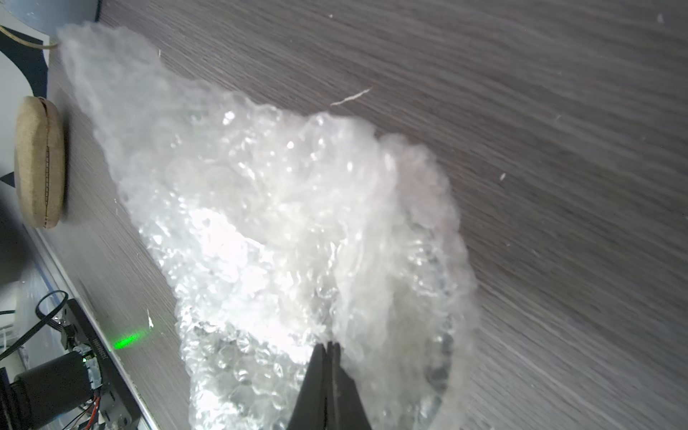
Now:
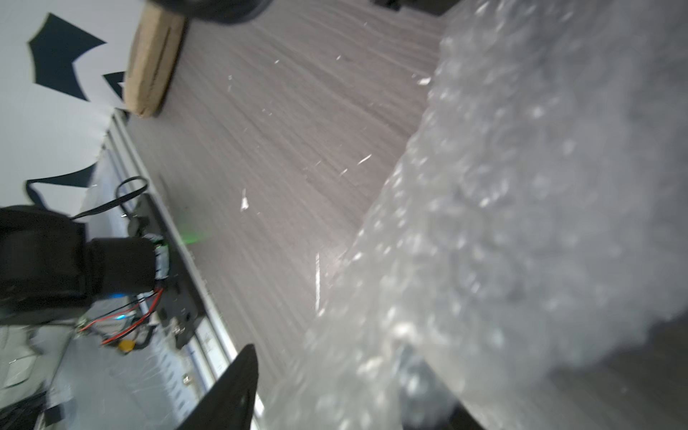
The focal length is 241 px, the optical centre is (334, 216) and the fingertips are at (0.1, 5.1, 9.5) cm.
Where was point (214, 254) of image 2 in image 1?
[137, 363]
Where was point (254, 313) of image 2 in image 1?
[175, 418]
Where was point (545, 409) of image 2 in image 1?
out of view
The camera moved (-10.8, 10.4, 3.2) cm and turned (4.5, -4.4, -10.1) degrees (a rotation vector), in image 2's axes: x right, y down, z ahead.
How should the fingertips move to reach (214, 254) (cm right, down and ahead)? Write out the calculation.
In image 1: (137, 363)
Lens distortion: small, but non-square pixels can throw off triangulation
Depth ~ 25.9 cm
Right of the camera ~ -12.9 cm
Down from the camera ~ 3.9 cm
From the fingertips = (right, down, depth) - fingertips = (-12.9, 3.9, 25.9) - (0.1, 5.1, 9.5) = (-13.0, -1.2, 16.4) cm
If I closed now, would that point be between the fingertips? no
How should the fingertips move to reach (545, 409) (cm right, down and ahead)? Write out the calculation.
In image 1: out of view, so can't triangulate
Depth ~ 11.2 cm
Right of the camera ~ 9.8 cm
Down from the camera ~ 8.4 cm
From the fingertips = (right, down, depth) - fingertips = (9.8, 8.4, 11.2) - (0.1, 5.1, 9.5) = (9.7, 3.3, 1.7) cm
If I closed now, would that point be between the fingertips? no
